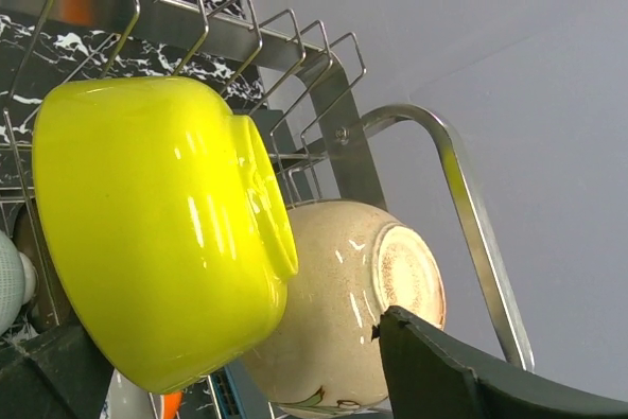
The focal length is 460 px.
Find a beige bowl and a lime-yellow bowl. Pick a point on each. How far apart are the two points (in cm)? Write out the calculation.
Beige bowl: at (368, 271), depth ~ 19.5 cm
Lime-yellow bowl: at (169, 232), depth ~ 11.4 cm
Offset in the image plane ~ 6.7 cm
Depth offset = 19.5 - 11.4 = 8.1 cm
Straight-line distance = sqrt(offset in the image plane**2 + depth offset**2) = sqrt(6.7**2 + 8.1**2) = 10.5 cm
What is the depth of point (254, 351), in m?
0.206
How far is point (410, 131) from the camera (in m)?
0.693
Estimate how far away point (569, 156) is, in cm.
56.6
